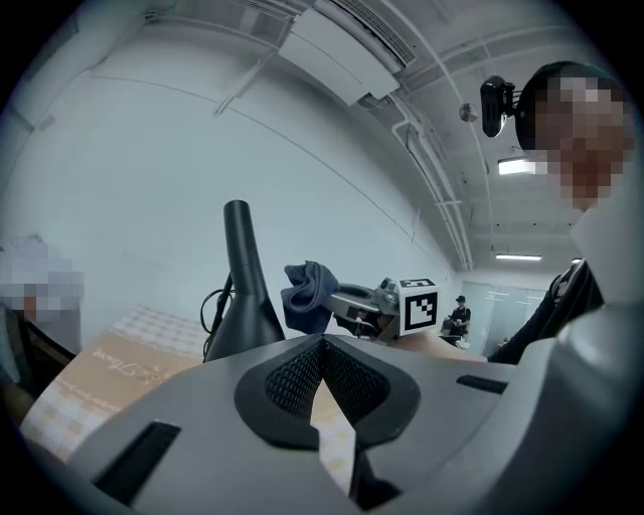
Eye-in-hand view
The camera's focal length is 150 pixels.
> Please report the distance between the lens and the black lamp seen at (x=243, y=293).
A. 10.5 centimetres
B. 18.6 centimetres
B
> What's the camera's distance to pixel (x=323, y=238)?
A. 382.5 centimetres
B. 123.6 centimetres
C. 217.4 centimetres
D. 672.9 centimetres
B
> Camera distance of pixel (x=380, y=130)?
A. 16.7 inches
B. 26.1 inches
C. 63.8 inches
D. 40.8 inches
C
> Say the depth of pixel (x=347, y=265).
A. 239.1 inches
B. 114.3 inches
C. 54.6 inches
C
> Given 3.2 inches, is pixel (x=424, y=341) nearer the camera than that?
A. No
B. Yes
A
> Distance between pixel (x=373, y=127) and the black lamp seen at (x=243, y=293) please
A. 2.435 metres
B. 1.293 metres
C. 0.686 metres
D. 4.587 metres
A
